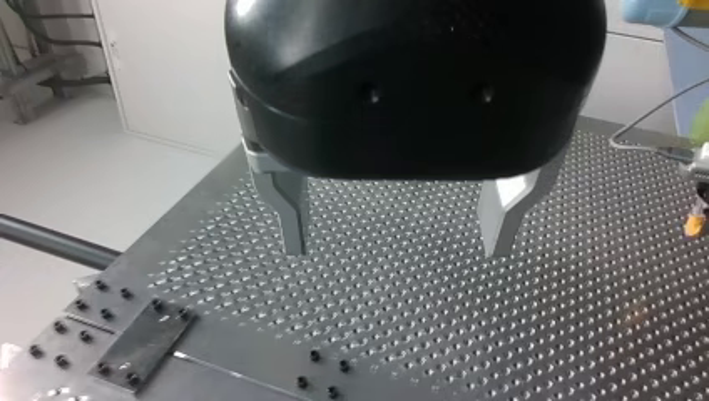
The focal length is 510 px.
(1) Say the depth of point (86, 159).
(1) 8165 mm
(2) 1900 mm
(3) 917 mm
(4) 3939 mm
Solution: (2)
(2) which of point (624, 162) and point (136, 314) does the camera see from farther away
(1) point (136, 314)
(2) point (624, 162)
Solution: (2)
(3) Estimate the distance between the camera and point (646, 371).
(1) 506 mm
(2) 297 mm
Solution: (1)
(4) How far away does point (683, 214) sit from the point where this was shot?
(1) 151 mm
(2) 722 mm
(3) 330 mm
Solution: (2)
(5) What is the depth value of point (241, 213)?
(1) 649 mm
(2) 342 mm
Solution: (1)
(6) What's the camera's distance to point (393, 234)?
(1) 2487 mm
(2) 4901 mm
(3) 1262 mm
(4) 640 mm
Solution: (4)
(7) What is the true 3D distance from point (393, 234) to point (136, 314)?
(1) 306 mm
(2) 617 mm
(3) 1242 mm
(4) 152 mm
Solution: (1)
